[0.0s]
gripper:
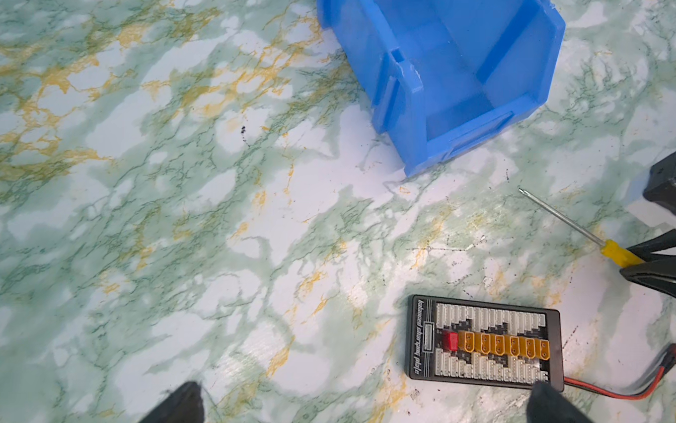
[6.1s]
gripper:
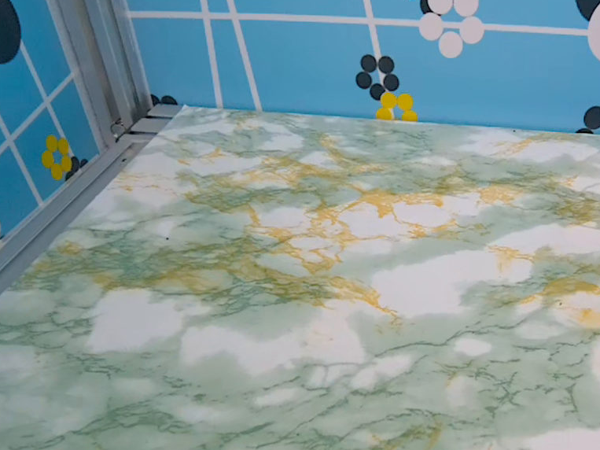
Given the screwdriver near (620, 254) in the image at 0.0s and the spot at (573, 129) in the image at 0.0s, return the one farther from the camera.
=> It would be the spot at (573, 129) in the image at 0.0s.
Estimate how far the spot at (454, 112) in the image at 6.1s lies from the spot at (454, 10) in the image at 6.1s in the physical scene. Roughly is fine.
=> About 0.08 m apart.
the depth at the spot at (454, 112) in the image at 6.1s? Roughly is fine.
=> Estimated at 0.47 m.
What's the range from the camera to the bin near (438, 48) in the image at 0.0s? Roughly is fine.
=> 0.38 m from the camera.
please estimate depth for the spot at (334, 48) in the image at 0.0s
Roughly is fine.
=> Roughly 0.38 m.
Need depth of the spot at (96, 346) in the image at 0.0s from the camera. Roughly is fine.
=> 0.30 m, roughly.
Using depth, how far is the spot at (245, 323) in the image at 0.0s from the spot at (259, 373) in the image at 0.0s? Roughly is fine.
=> Close to 0.04 m.
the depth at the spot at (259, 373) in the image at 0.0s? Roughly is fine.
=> That's 0.30 m.
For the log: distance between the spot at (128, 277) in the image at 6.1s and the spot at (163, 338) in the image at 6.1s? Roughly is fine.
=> Around 0.05 m.
